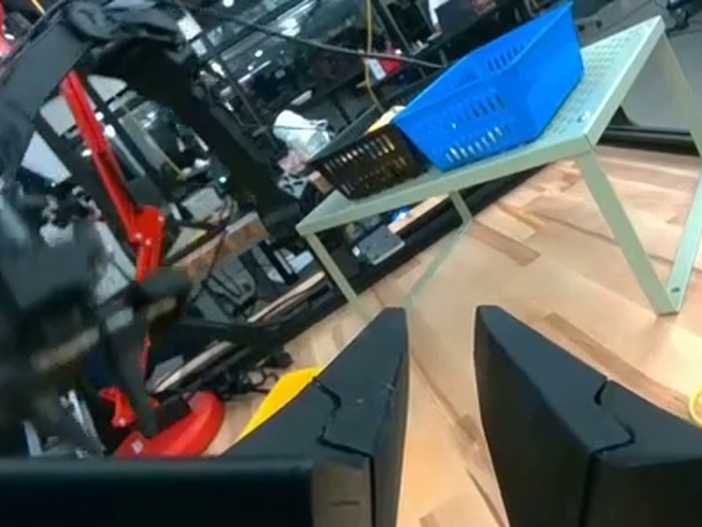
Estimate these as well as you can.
The spot at pixel [11, 75] is at a depth of 477 millimeters.
The distance from the camera to the spot at pixel [587, 247] is 538 millimeters.
Measured in 3D, the distance from the spot at pixel [658, 369] to the spot at pixel [11, 75] is 533 millimeters.
From where the picture was taken, the spot at pixel [701, 494] is about 42 millimeters away.
